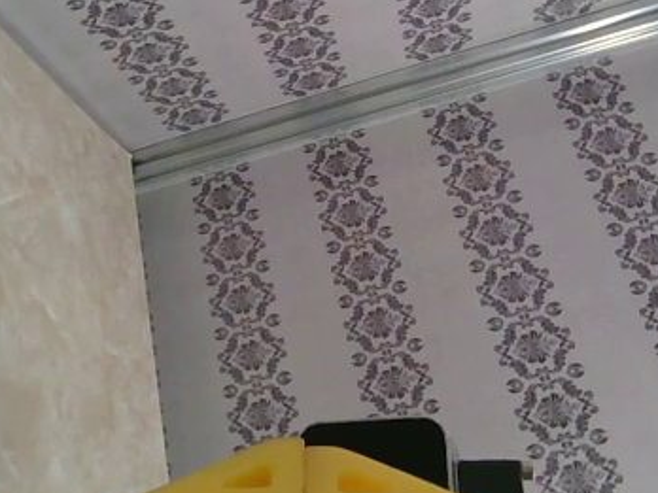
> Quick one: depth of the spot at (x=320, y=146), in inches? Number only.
32.1
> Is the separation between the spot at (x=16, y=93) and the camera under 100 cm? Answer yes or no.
yes
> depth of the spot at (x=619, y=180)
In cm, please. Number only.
73.9
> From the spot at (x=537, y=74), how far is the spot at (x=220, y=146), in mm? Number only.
350
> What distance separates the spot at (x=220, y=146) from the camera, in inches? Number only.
32.1
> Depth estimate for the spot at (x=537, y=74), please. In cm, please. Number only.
78.9
